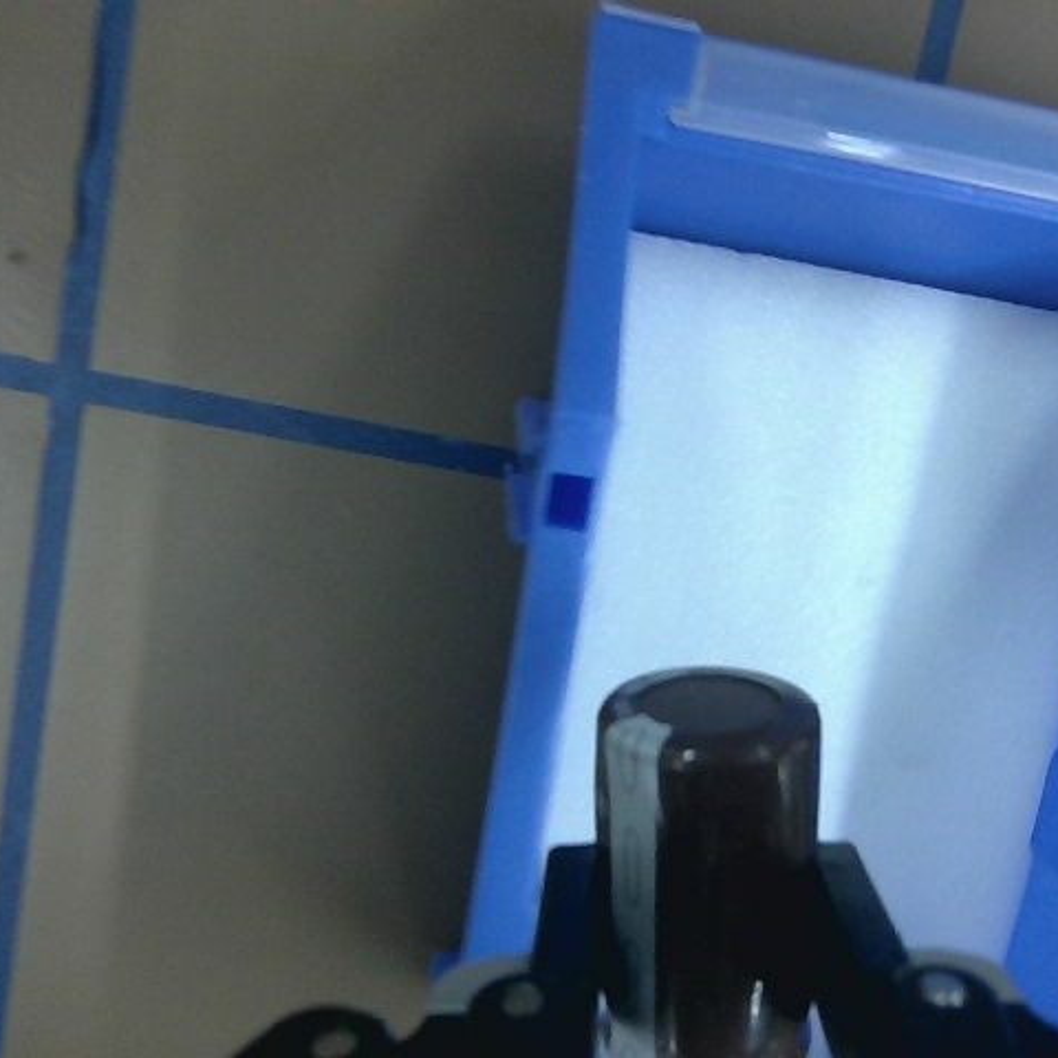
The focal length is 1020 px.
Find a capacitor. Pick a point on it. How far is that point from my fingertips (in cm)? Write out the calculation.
Where the fingertips would meet: pixel (701, 905), depth ≈ 16.0 cm
Capacitor: pixel (710, 750), depth ≈ 12.7 cm
Forward = object depth - fingertip depth = 12.7 - 16.0 = -3.3 cm
Right of the fingertips ≈ -0.1 cm
Down from the fingertips ≈ -3.1 cm
Straight-line distance = √(forward² + right² + down²) = √((-3.3)² + (-0.1)² + (-3.1)²) = 4.5 cm
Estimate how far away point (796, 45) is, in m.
0.306
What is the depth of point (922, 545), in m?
0.334
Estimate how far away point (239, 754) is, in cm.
33.0
